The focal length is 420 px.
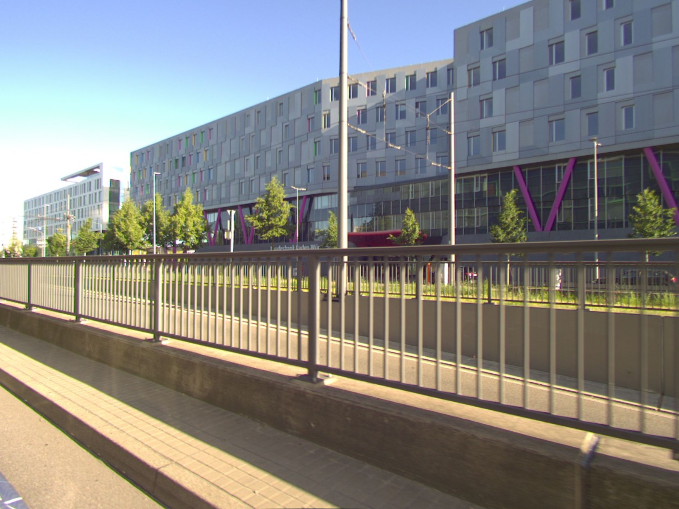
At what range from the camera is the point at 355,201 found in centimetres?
5837

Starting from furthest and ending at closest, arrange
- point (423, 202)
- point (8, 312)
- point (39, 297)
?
point (423, 202)
point (8, 312)
point (39, 297)

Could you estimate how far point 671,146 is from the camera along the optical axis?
1487 inches

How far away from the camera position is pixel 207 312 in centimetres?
1630

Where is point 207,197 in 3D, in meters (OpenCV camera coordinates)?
(-24.94, -10.52, 78.60)

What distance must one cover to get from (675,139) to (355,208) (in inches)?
1328

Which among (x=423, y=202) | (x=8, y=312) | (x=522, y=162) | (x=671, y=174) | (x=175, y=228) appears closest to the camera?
(x=8, y=312)

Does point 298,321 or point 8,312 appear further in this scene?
point 298,321

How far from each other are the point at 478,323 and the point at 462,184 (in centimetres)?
4126

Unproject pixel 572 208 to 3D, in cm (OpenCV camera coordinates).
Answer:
(2254, -435, 4249)

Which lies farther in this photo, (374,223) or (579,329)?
(374,223)

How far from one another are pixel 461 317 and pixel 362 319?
9.77 feet

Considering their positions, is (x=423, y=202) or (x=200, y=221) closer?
(x=423, y=202)

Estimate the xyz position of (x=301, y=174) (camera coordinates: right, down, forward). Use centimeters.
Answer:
(-570, -1163, 6333)

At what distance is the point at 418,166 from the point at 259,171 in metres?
26.9

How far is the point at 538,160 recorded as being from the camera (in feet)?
142

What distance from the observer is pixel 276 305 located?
14.7m

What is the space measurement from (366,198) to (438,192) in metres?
9.47

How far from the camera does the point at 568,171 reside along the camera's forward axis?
41.9 metres

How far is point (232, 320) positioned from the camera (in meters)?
14.6

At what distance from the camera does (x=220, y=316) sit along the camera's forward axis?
15.5 m

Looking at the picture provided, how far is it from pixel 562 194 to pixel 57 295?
146 feet

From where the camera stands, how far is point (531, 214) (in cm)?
4381
